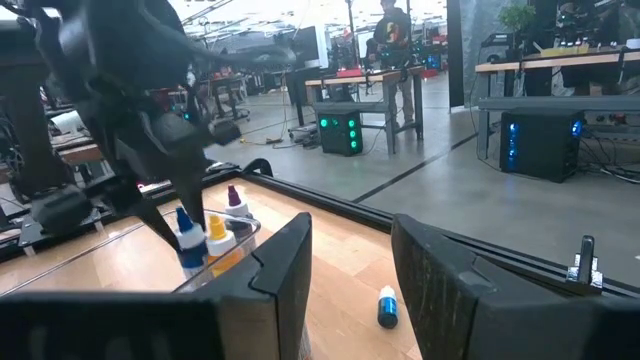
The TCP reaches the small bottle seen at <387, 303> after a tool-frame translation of 5.6 cm right, 16.8 cm down and 15.3 cm forward.
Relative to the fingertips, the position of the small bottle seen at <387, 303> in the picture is lower.
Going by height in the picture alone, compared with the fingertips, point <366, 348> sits lower.
